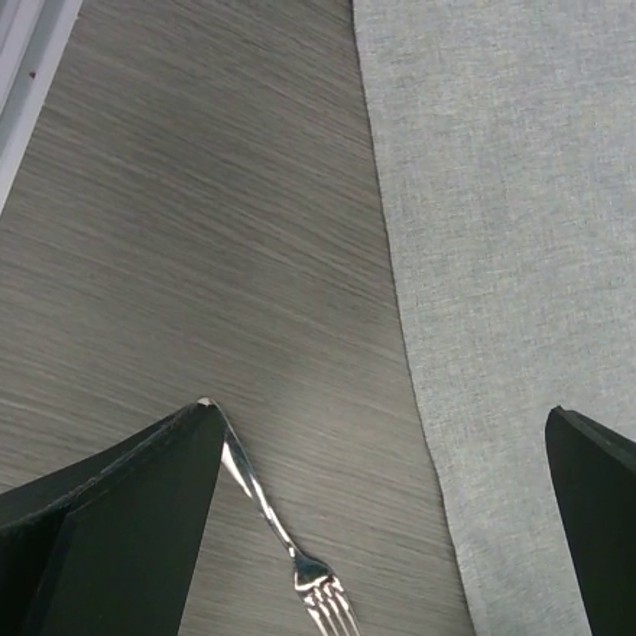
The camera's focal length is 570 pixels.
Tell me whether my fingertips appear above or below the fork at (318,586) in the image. above
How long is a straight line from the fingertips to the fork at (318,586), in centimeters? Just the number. 21.7
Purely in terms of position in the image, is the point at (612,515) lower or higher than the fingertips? lower
